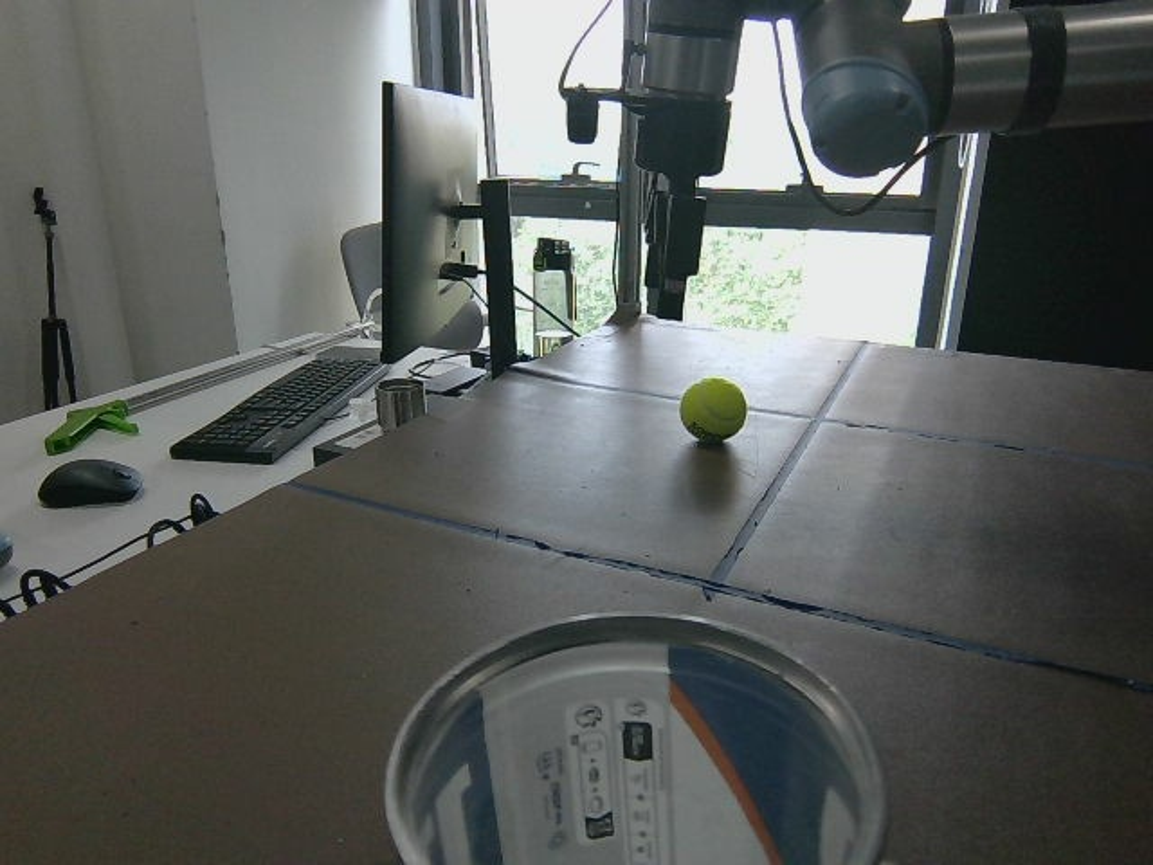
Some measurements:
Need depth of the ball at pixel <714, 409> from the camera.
About 83.3 cm

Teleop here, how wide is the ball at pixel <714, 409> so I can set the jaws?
About 6.6 cm

